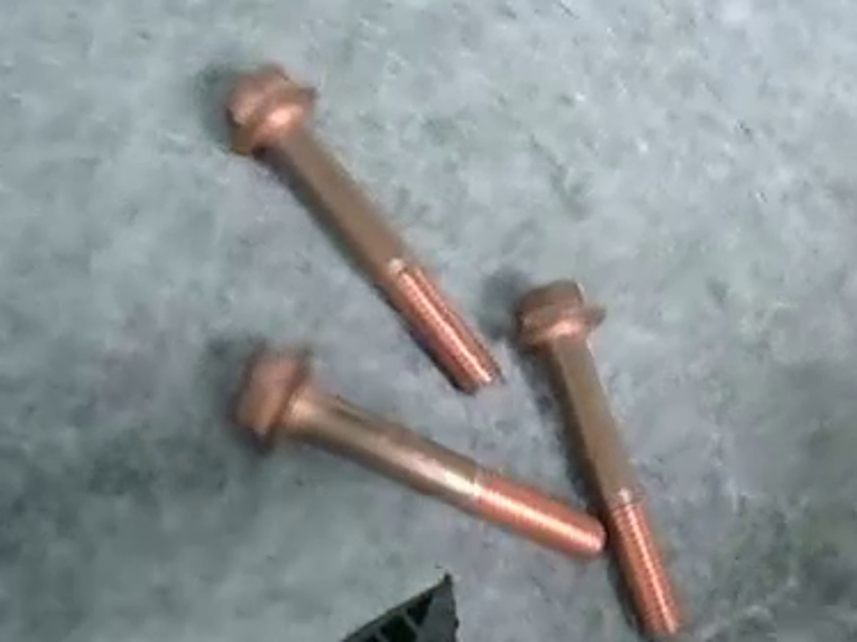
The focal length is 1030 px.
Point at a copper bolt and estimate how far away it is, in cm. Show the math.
Location: (269, 108)
Endpoints: (239, 84), (482, 342)
Size in pixels = sqrt((482 - 239)^2 + (342 - 84)^2) = 354 px
Real size: about 6.8 cm
Depth = focal length * real size / size in pixels = 1030 * 6.8 / 354 = 19.8 cm
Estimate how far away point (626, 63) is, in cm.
26.8
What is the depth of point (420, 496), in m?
0.197
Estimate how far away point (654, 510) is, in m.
0.219
